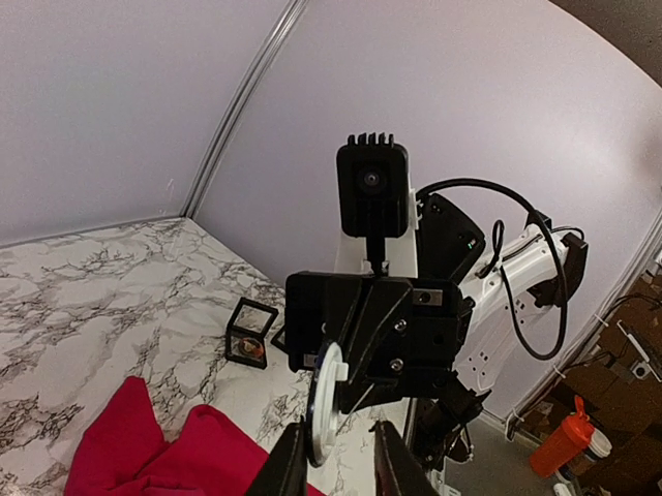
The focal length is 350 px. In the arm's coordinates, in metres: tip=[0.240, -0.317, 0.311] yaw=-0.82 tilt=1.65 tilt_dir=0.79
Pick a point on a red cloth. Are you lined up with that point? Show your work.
Red cloth: pixel (122, 459)
Spot straight below the gripper: below the picture
Gap right in the picture ≈ -0.092 m
Gap up in the picture ≈ 0.114 m
Picture right, in the arm's axes = (cos(yaw), sin(yaw)) = (cos(-0.82), sin(-0.82)) = (0.682, -0.731)
Picture up, in the arm's axes = (-sin(yaw), cos(yaw)) = (0.731, 0.682)
Move = gap right × picture right + gap up × picture up = -0.092 × (0.682, -0.731) + 0.114 × (0.731, 0.682) = (0.021, 0.145) m
New position = tip + move = (0.240, -0.317) + (0.021, 0.145) = (0.261, -0.172) m
Distance to move = √(0.021² + 0.145²) = 0.147 m
Lined up (within 0.02 m)? 0.147 ≥ 0.02, so no
